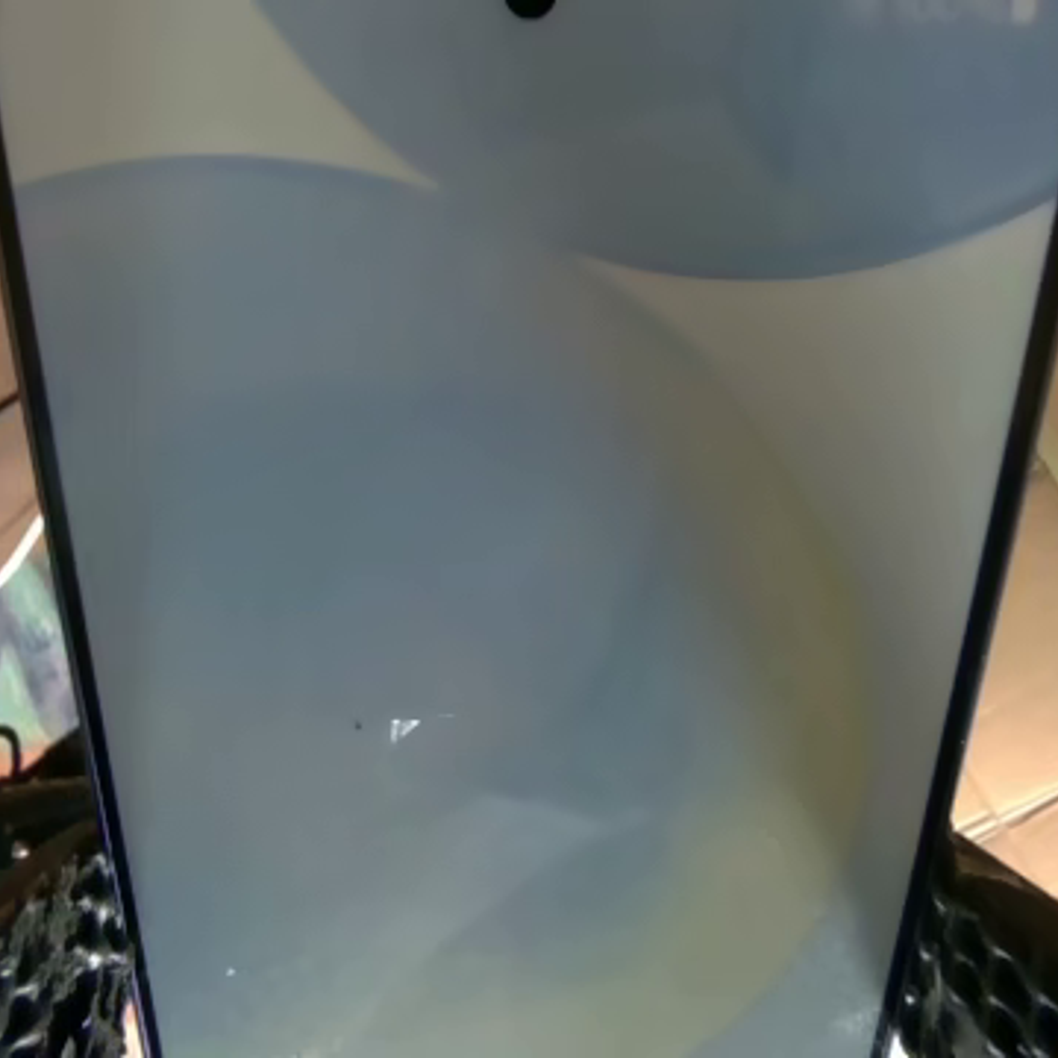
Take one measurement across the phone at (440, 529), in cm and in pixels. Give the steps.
Real size ≈ 7.3 cm
Opposite edges: (51, 529), (1012, 529)
Apparent size = 1012 - 51 = 961 px
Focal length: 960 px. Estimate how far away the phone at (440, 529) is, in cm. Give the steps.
Distance from the camera = focal length * real size / apparent size = 960 * 7.3 / 961 = 7.3 cm
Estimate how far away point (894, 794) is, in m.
0.079
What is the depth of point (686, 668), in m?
0.075
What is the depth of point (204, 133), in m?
0.062
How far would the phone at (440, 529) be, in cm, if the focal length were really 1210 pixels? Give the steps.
Distance from the camera = focal length * real size / apparent size = 1210 * 7.3 / 961 = 9.2 cm
